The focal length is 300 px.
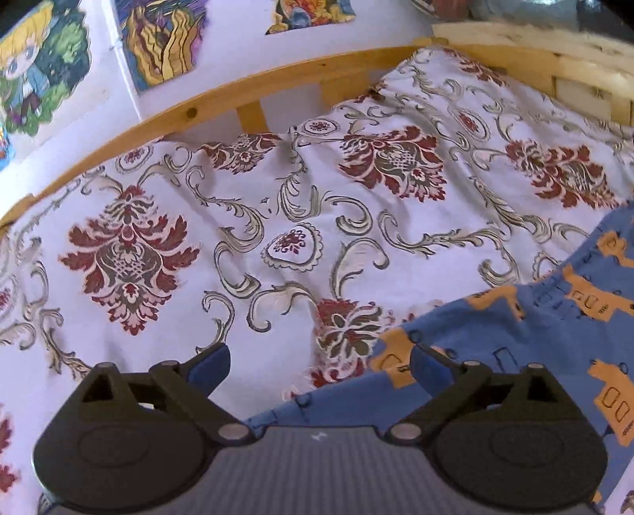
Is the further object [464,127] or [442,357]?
[464,127]

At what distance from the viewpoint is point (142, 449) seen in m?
0.05

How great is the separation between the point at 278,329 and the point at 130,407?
7.23 inches

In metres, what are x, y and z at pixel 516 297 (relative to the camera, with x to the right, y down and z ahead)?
(0.147, 0.017, 0.185)

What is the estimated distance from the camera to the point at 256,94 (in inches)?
19.27

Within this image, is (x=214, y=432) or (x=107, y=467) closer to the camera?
(x=107, y=467)

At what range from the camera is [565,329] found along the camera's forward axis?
0.549ft

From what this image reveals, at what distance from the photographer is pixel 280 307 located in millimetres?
260

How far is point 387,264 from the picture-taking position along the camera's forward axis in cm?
29.0

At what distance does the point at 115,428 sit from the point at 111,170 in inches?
16.83

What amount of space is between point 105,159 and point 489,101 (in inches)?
27.17

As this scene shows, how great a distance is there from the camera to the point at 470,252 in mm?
260

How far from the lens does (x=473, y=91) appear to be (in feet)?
1.29

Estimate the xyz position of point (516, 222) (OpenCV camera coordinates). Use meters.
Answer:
(0.212, -0.056, 0.264)

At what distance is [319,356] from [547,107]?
23.52 inches

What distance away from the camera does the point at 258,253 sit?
1.025 feet

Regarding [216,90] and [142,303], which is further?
[216,90]

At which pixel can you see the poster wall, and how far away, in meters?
(119, 119), 0.425 meters

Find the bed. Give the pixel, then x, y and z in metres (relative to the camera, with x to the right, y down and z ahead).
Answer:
(277,238), at (-0.048, -0.041, 0.328)
